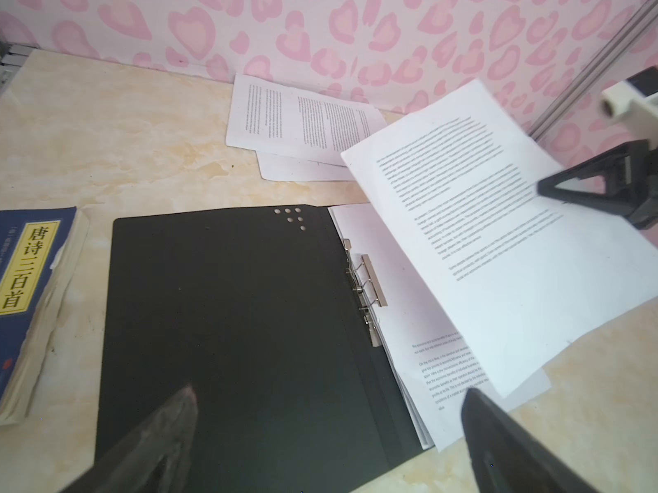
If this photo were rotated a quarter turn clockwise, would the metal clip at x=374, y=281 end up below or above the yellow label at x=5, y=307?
Below
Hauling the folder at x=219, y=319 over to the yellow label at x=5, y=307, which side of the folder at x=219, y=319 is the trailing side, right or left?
Right
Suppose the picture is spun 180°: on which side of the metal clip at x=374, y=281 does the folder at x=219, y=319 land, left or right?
Right
